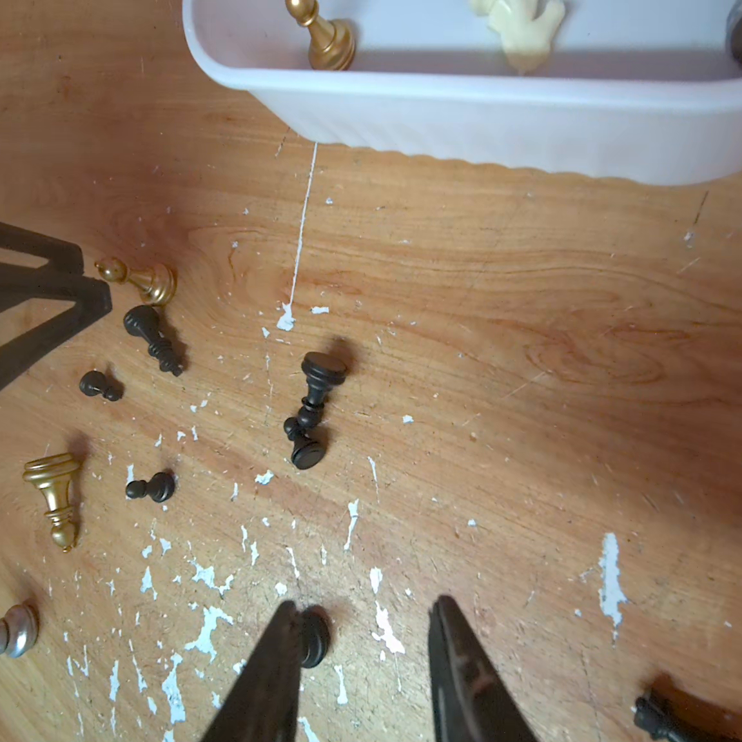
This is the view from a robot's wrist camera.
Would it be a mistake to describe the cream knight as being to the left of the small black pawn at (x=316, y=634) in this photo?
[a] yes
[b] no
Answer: [a]
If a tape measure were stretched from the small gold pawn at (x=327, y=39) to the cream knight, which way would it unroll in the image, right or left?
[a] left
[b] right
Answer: [b]
